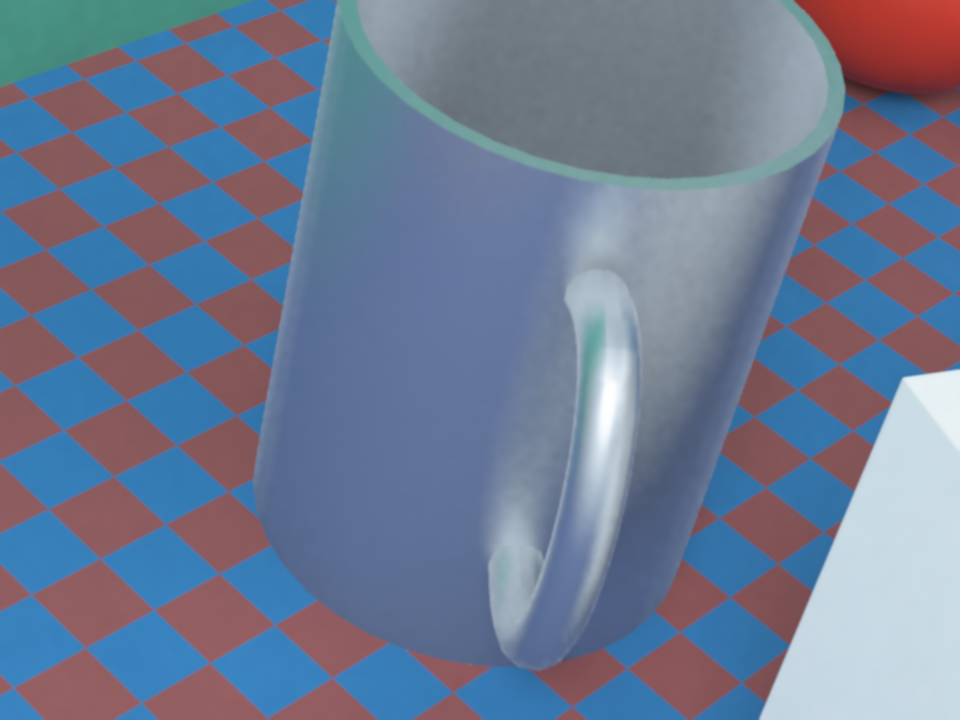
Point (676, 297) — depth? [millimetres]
approx. 362 mm
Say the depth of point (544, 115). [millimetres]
approx. 436 mm
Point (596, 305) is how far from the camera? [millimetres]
approx. 345 mm
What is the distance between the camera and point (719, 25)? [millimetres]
approx. 410 mm
